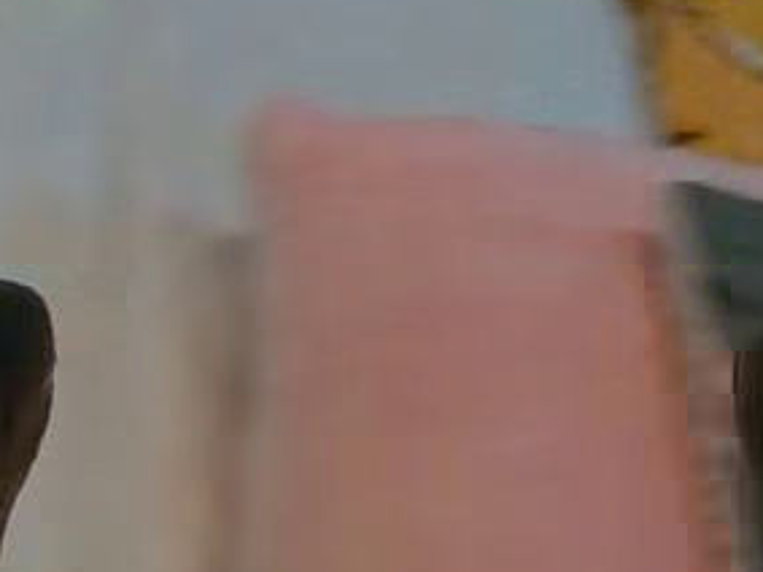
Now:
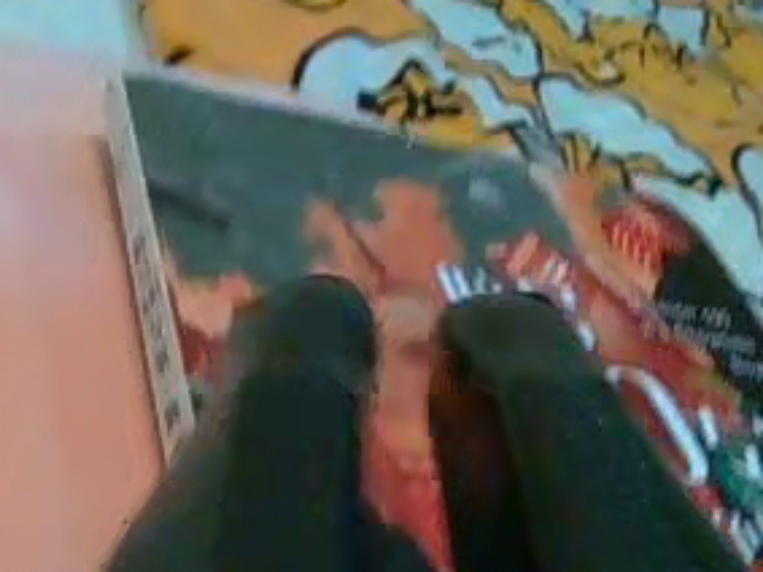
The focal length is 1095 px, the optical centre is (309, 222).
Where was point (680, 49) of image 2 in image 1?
out of view
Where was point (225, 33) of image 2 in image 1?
[730, 119]
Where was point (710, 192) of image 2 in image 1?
out of view
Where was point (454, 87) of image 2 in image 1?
out of view
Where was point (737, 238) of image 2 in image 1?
out of view
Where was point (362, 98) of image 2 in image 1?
out of view
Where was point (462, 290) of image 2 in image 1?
out of view
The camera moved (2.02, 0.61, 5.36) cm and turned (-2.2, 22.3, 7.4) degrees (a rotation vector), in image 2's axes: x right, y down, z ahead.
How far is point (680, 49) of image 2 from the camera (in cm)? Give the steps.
In image 1: out of view, so can't triangulate
Estimated depth ~ 88.8 cm
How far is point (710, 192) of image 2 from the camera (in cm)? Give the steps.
In image 1: out of view, so can't triangulate
Estimated depth ~ 66.3 cm
